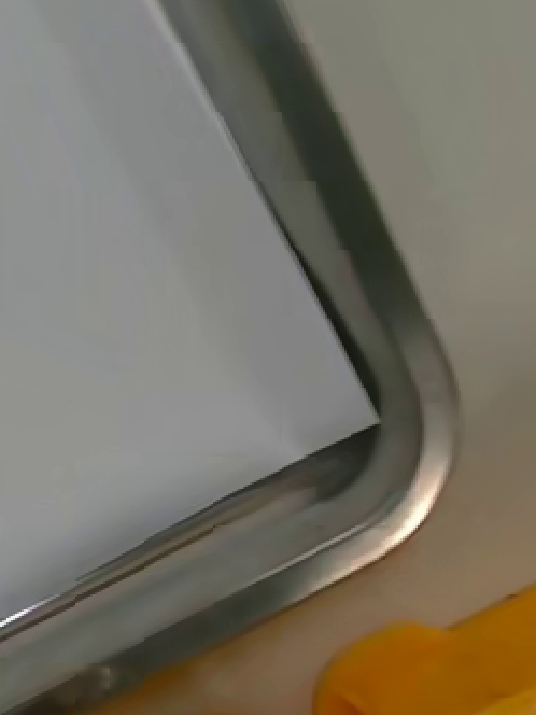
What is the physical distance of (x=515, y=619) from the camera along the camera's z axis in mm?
234

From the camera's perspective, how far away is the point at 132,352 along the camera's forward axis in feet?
0.743

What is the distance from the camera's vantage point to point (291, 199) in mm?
214

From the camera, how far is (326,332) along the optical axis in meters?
0.234

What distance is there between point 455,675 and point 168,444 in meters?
0.097

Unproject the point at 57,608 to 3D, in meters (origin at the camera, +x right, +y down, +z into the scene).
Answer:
(-0.059, 0.070, 0.230)

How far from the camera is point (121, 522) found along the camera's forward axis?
23.2 centimetres

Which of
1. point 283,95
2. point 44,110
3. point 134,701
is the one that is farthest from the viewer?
point 134,701

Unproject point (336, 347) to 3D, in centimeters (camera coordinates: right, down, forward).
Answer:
(1.9, -0.2, 23.5)

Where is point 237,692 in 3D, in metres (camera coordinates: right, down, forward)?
(-0.009, 0.101, 0.246)

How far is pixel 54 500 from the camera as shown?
9.01 inches

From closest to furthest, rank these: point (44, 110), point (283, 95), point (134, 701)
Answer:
point (283, 95) → point (44, 110) → point (134, 701)

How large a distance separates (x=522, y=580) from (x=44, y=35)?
0.656 ft

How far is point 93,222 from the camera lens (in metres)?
0.221

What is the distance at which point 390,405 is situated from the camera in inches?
8.77

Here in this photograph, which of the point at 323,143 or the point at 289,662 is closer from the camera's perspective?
the point at 323,143

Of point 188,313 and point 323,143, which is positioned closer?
point 323,143

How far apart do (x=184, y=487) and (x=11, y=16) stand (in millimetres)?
126

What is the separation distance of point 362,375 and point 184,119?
80 millimetres

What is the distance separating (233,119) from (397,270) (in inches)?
2.29

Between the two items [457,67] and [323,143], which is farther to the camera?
[457,67]

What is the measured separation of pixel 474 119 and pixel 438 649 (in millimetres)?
146

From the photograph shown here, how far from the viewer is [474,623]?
24.5 centimetres
